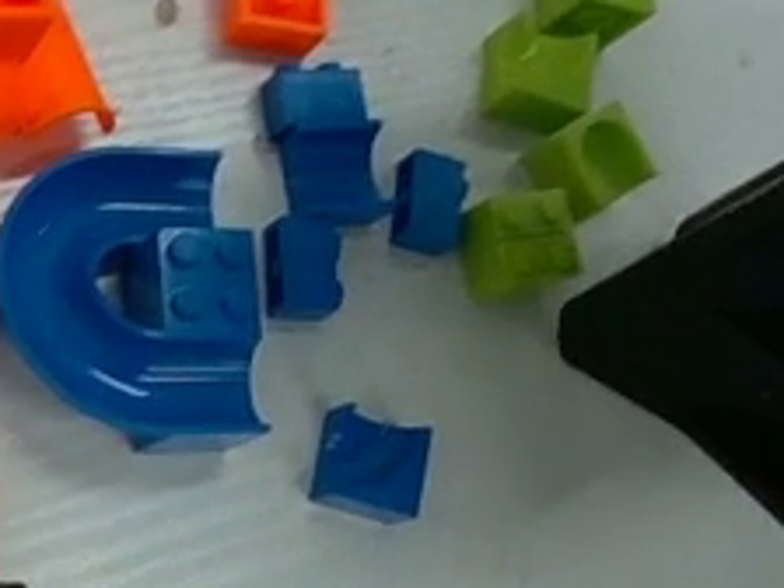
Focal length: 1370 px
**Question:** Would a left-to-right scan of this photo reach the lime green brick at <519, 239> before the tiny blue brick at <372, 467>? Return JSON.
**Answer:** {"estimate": "no"}

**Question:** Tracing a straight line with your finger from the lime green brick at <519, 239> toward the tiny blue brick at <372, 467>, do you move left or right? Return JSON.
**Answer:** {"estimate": "left"}

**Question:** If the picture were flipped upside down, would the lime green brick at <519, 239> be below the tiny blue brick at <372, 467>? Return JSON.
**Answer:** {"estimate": "yes"}

